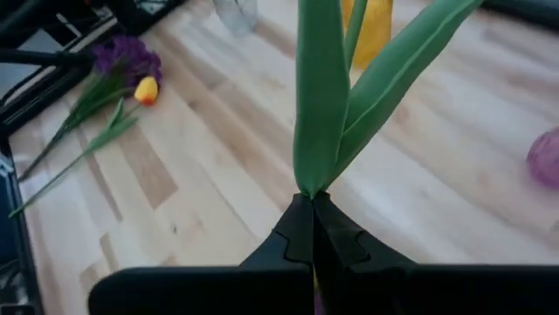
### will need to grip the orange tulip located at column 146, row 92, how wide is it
3.8 cm

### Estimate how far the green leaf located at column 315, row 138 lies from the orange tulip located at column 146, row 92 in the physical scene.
48.6 cm

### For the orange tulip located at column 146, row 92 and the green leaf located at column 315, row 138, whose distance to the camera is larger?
the orange tulip

